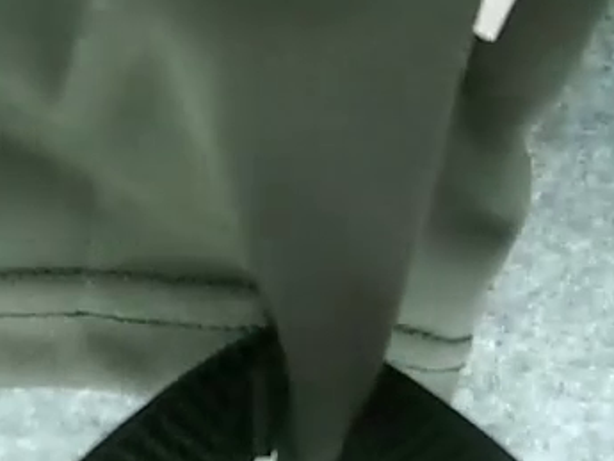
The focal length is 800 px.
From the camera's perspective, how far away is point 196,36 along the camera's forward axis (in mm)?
119

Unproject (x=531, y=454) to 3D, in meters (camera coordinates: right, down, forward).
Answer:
(0.053, 0.053, 0.188)

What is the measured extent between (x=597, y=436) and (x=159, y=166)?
124 millimetres

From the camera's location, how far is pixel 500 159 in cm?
13.6

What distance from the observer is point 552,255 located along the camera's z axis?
0.165m

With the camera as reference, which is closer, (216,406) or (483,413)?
(216,406)

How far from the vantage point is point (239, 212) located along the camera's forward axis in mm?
131

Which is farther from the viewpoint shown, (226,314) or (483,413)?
(483,413)

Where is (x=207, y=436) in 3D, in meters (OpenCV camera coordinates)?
(-0.013, 0.027, 0.107)

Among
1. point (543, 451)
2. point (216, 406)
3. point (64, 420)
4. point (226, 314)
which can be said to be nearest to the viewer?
point (216, 406)

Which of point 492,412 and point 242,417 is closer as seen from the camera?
point 242,417

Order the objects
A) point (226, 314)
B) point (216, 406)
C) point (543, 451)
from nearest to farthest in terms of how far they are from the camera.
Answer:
point (216, 406) < point (226, 314) < point (543, 451)

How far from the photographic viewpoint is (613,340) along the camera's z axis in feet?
0.580

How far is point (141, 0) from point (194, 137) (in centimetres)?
2.2

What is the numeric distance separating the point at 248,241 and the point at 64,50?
0.041 metres

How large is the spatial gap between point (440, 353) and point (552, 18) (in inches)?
2.70

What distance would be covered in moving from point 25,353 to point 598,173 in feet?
0.368

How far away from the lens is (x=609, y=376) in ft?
0.593

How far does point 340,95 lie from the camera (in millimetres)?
120

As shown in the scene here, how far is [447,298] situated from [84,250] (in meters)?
0.065

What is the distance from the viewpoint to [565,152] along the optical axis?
15.4 centimetres

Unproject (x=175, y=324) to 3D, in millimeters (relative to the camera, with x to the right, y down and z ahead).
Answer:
(-23, 16, 140)

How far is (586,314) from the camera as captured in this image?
173mm
